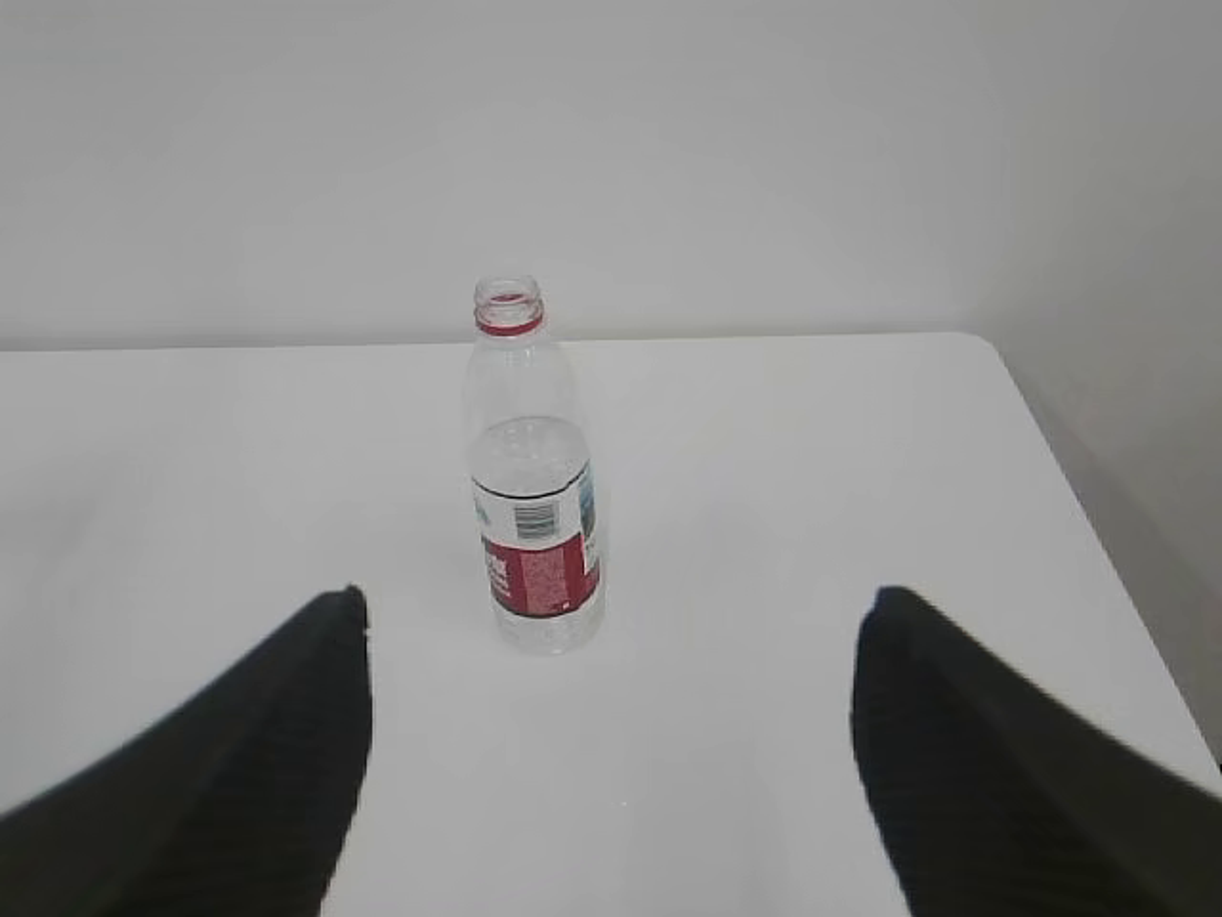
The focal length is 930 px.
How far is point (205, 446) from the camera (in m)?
0.682
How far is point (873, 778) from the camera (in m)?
0.111
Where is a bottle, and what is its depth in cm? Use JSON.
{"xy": [527, 453], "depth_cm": 44.2}
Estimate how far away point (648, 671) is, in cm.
51.6
